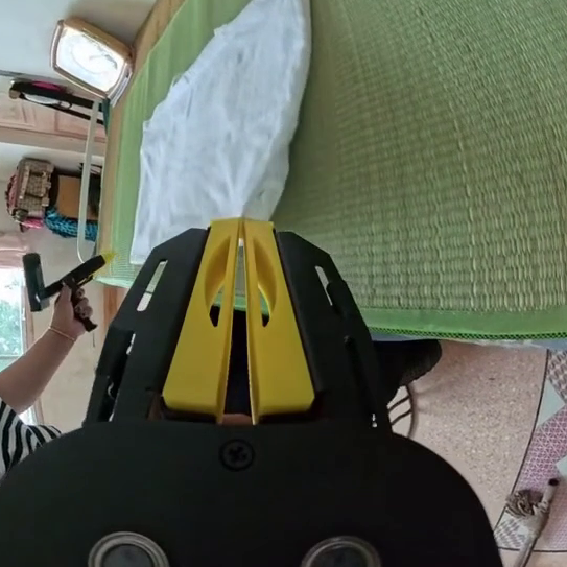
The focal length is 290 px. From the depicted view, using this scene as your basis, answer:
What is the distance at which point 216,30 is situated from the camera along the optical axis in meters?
0.370

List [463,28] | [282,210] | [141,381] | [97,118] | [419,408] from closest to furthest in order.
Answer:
[141,381] < [463,28] < [282,210] < [419,408] < [97,118]

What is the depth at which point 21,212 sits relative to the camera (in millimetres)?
1772

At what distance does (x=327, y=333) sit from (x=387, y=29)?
264 mm

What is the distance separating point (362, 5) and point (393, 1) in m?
0.035

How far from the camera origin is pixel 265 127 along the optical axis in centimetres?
30.2

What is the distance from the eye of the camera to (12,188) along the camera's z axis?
1.820 m

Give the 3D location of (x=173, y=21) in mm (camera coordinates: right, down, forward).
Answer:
(-281, -712, 538)

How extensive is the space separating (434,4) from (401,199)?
0.561ft

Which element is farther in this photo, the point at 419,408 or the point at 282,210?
the point at 419,408

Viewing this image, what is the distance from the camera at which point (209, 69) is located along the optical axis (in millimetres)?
398

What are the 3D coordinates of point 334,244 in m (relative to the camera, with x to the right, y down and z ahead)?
(0.044, -0.032, 0.244)

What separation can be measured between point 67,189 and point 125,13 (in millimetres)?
2066

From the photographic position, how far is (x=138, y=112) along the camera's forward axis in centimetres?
73.4

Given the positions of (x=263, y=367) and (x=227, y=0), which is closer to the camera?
(x=263, y=367)

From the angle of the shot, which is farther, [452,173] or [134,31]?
[134,31]

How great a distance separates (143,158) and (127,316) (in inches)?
28.10

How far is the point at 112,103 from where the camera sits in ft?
3.437

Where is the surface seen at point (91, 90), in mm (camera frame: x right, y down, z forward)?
(-918, -911, 980)

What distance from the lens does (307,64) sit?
25.1 cm

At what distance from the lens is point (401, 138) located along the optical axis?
0.194 m

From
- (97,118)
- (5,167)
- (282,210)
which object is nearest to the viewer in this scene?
(282,210)

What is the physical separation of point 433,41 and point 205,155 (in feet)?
1.163
